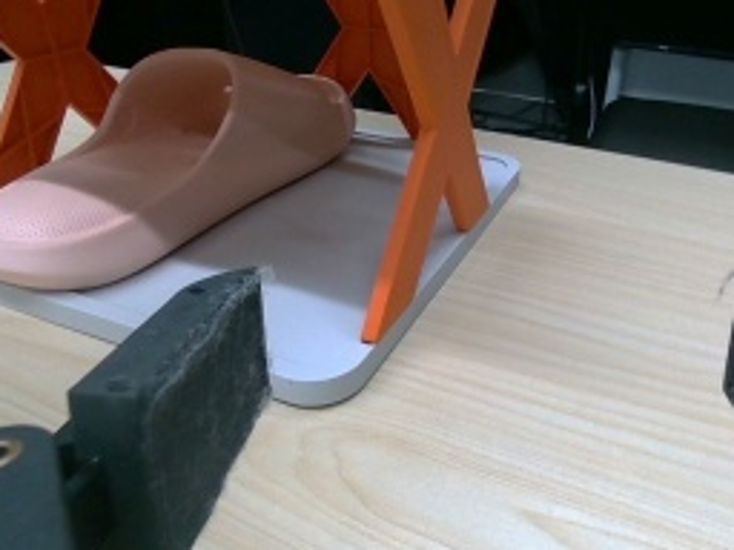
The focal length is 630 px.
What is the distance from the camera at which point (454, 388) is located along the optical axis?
24.7 cm

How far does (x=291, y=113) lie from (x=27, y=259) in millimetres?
164

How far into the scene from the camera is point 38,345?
280 mm

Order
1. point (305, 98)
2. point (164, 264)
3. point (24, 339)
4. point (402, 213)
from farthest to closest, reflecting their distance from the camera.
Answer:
point (305, 98)
point (164, 264)
point (24, 339)
point (402, 213)

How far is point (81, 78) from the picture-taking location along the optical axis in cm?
37.6

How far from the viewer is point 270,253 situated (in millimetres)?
319

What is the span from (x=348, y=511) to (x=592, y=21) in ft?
2.987

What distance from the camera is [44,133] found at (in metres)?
0.368

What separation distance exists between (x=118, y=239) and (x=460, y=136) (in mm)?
159

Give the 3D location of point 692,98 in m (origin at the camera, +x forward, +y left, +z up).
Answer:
(1.713, -0.952, 0.518)

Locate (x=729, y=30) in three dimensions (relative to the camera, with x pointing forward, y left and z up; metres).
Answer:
(0.807, -0.506, 0.344)

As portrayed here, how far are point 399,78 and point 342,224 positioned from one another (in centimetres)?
14.4

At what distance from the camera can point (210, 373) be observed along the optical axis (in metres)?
0.080

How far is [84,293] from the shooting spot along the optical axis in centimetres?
29.2

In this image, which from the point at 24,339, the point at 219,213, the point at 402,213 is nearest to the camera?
the point at 402,213

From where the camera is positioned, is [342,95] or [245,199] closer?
[245,199]

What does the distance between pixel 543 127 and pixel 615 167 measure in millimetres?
1955

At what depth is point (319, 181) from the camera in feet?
1.293

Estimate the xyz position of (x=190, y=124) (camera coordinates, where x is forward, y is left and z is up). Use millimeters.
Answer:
(391, 106, 92)

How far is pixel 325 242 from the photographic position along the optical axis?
328mm

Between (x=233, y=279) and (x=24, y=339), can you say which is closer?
(x=233, y=279)

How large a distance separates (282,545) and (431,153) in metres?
0.152

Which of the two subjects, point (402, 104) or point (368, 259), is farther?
point (402, 104)
